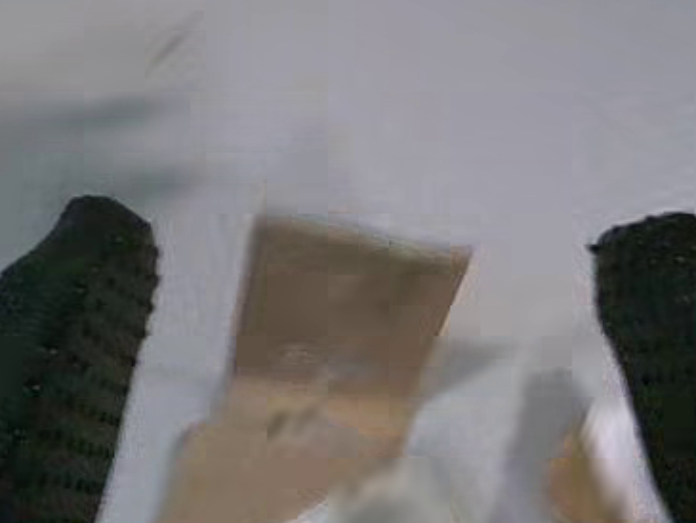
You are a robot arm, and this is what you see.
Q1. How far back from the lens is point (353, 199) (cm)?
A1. 26.3 cm.

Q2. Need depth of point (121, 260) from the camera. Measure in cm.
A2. 8.7 cm.

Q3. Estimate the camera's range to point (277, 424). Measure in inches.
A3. 8.2 in.

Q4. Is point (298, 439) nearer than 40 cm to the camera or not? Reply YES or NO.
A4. YES.

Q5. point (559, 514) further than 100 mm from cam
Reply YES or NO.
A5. YES.

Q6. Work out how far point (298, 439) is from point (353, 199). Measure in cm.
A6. 8.9 cm.

